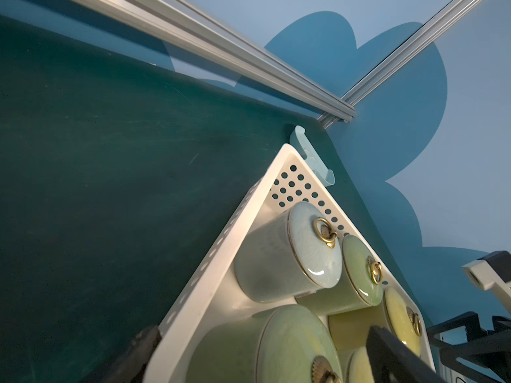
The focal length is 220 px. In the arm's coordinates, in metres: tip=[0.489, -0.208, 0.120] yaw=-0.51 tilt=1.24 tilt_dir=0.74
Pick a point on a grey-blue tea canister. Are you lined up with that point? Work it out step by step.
Grey-blue tea canister: at (289, 256)
Spot straight below the gripper: (168, 351)
Offset right in the picture: about 0.053 m
Offset up in the picture: about 0.059 m
Picture right, in the arm's axes = (cos(yaw), sin(yaw)) = (cos(-0.51), sin(-0.51)) = (0.873, -0.488)
Picture up, in the arm's axes = (-sin(yaw), cos(yaw)) = (0.488, 0.873)
Move = offset right * picture right + offset up * picture up = 0.053 * (0.873, -0.488) + 0.059 * (0.488, 0.873) = (0.075, 0.026) m
Target = tip + move = (0.489, -0.208) + (0.075, 0.026) = (0.564, -0.182) m
Distance to move = sqrt(0.075^2 + 0.026^2) = 0.079 m
Lined up (within 0.02 m)? 0.079 >= 0.02, so no
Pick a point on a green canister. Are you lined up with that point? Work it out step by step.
Green canister: at (356, 292)
Spot straight below the gripper: (168, 351)
Offset right in the picture: about 0.138 m
Offset up in the picture: about 0.048 m
Picture right, in the arm's axes = (cos(yaw), sin(yaw)) = (cos(-0.51), sin(-0.51)) = (0.873, -0.488)
Picture up, in the arm's axes = (-sin(yaw), cos(yaw)) = (0.488, 0.873)
Move = offset right * picture right + offset up * picture up = 0.138 * (0.873, -0.488) + 0.048 * (0.488, 0.873) = (0.144, -0.025) m
Target = tip + move = (0.489, -0.208) + (0.144, -0.025) = (0.633, -0.233) m
Distance to move = sqrt(0.144^2 + (-0.025)^2) = 0.146 m
Lined up (within 0.02 m)? 0.146 >= 0.02, so no
